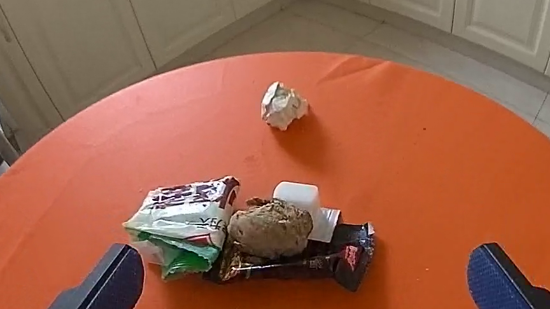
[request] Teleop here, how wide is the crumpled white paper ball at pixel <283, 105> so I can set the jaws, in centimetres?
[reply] 3.3
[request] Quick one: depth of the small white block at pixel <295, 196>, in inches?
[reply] 8.8
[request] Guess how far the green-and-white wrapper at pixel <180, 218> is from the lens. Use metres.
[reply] 0.220
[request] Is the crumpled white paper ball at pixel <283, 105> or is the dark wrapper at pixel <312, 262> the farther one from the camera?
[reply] crumpled white paper ball
